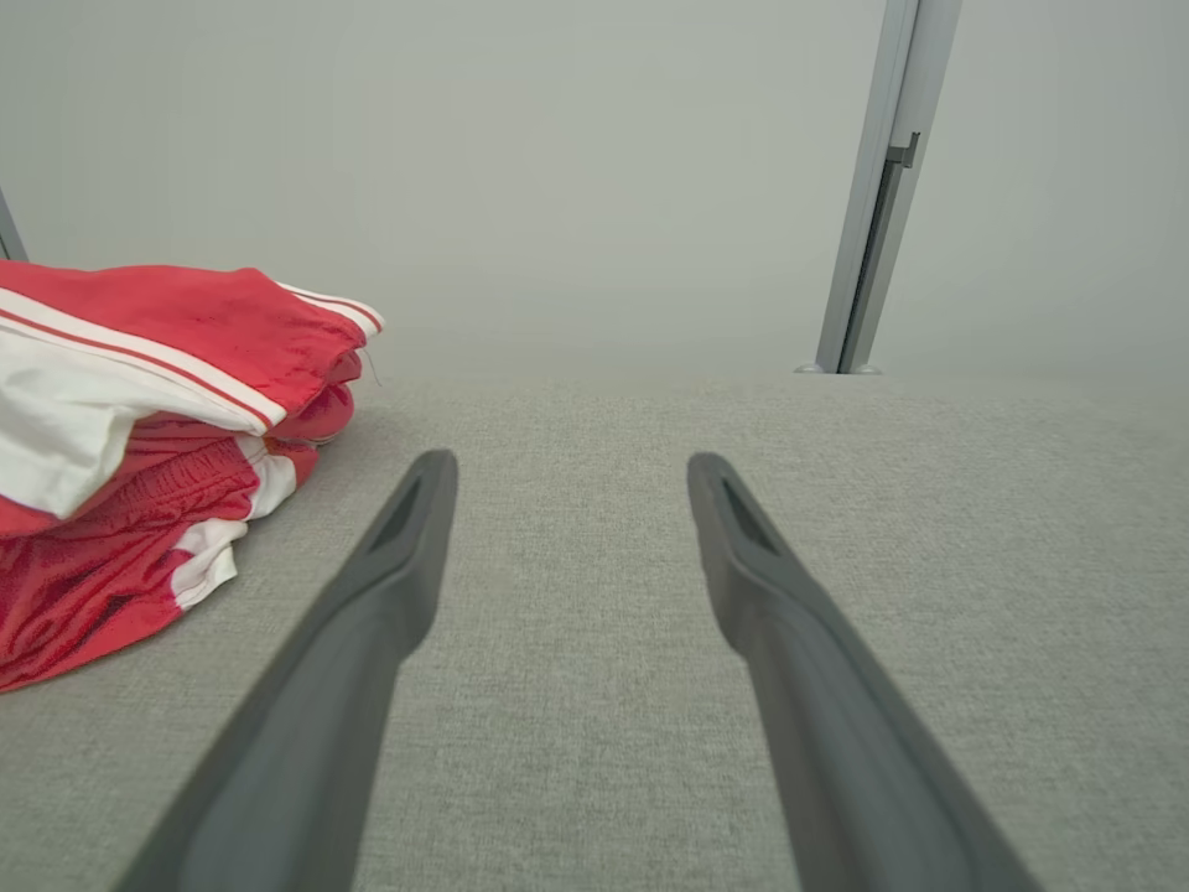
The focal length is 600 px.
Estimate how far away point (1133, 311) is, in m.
0.68
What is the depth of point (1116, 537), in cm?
27.2
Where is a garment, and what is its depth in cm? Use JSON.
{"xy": [97, 459], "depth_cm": 20.9}
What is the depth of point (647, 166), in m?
0.64
